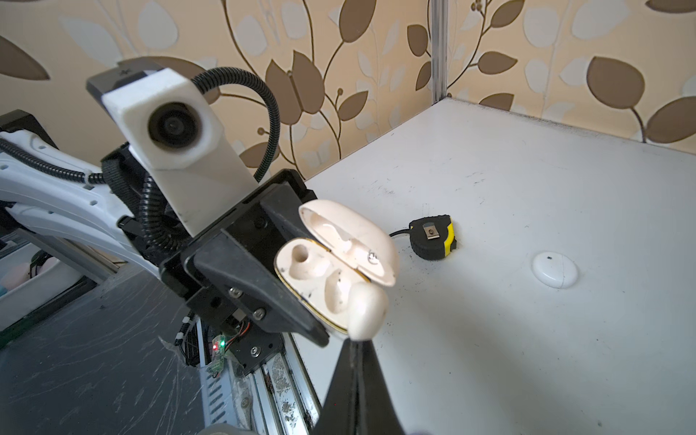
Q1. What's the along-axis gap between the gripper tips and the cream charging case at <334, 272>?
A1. For the fingertips to be even with the cream charging case at <334, 272>, the arm must advance 2.3 centimetres.

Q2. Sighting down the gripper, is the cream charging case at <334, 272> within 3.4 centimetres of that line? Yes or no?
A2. yes

